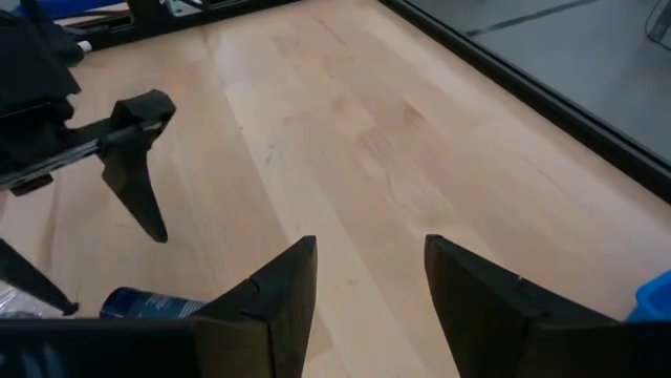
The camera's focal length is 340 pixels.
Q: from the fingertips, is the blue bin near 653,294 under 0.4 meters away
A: yes
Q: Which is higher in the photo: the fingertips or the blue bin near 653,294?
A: the fingertips
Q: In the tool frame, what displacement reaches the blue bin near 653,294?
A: right by 0.158 meters, then down by 0.059 meters, then forward by 0.054 meters
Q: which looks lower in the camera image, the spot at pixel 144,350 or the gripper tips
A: the spot at pixel 144,350
